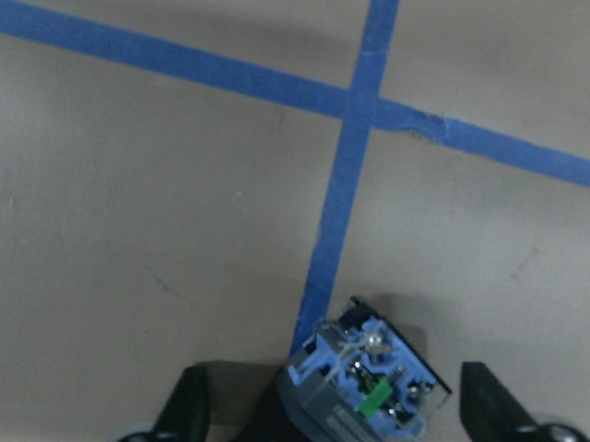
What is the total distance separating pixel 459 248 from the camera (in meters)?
0.15

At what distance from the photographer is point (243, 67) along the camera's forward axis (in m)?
0.14

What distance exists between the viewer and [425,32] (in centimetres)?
14.6

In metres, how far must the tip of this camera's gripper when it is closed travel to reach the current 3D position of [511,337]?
0.07

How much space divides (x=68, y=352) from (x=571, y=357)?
0.602ft

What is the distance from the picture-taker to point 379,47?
0.14 meters

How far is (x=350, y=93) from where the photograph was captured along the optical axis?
5.64 inches

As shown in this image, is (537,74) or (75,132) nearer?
(75,132)

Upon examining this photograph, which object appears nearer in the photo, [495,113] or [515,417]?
[515,417]

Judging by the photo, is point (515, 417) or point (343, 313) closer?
point (515, 417)

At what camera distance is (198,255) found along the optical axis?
0.459 ft

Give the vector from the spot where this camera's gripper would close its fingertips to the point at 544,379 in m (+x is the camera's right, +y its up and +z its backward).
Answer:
(0.084, -0.004, -0.006)

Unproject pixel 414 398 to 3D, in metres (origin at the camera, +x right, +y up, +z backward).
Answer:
(0.034, -0.051, -0.124)

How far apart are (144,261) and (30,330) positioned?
40 millimetres

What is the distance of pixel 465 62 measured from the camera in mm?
149

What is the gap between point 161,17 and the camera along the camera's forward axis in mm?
131

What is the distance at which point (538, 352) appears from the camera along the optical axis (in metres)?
0.17

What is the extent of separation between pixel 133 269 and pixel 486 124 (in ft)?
0.43

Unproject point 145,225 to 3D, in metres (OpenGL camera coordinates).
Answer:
(-0.048, -0.001, -0.136)

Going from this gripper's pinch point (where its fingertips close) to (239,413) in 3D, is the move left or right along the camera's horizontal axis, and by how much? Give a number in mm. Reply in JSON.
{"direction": "left", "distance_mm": 32}

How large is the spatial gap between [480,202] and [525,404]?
82 millimetres

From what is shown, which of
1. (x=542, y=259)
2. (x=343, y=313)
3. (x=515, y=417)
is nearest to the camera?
(x=515, y=417)

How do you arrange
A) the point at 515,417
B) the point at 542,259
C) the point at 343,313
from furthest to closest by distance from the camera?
the point at 542,259
the point at 343,313
the point at 515,417

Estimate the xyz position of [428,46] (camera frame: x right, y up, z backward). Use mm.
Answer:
(45, 60, -146)

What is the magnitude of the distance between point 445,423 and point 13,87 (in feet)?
0.61
